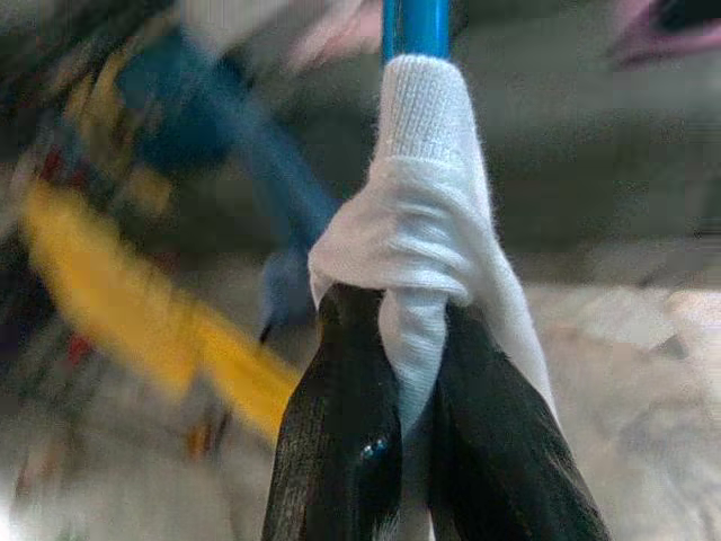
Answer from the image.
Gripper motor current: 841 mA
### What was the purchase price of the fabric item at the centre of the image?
The photo cannot show its price.

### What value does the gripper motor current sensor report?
841 mA

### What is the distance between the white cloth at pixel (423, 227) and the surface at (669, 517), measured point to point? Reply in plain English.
92.6 cm

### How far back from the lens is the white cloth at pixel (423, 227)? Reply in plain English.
Depth: 6.7 cm.

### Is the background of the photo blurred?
Yes, the background is blurred.

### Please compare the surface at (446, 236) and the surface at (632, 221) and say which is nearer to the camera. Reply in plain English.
The surface at (446, 236) sits closer.

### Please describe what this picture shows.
Two black gripper fingers are close to a white knitted fabric item on a blue object, with a blurred background containing yellow and blue shapes.

